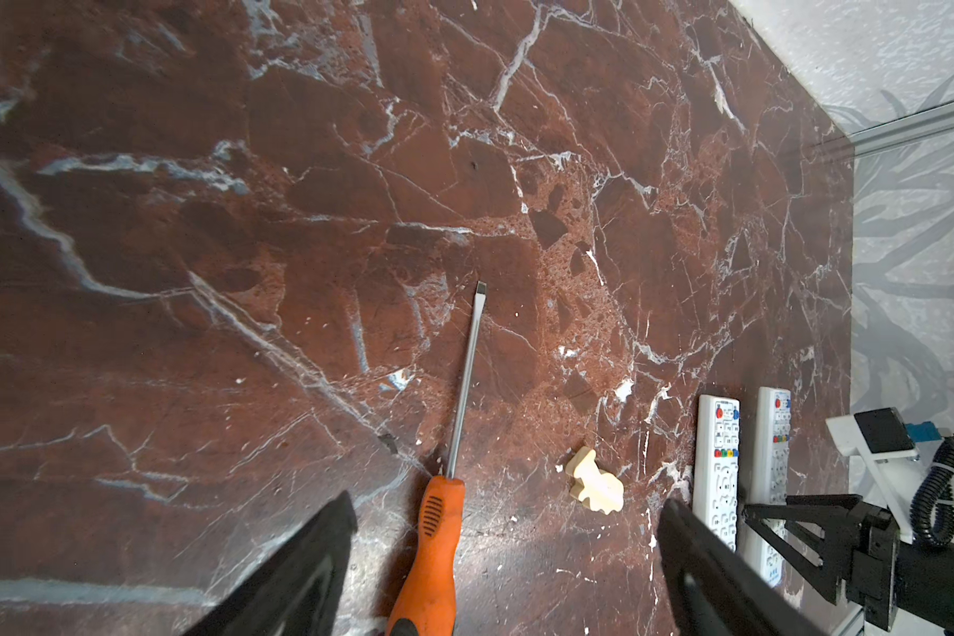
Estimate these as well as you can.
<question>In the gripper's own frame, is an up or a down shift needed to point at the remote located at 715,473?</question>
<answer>down</answer>
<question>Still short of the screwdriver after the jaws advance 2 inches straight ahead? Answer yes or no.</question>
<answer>no</answer>
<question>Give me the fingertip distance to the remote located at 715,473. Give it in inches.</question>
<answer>around 11.5 inches</answer>
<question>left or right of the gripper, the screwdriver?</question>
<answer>left</answer>
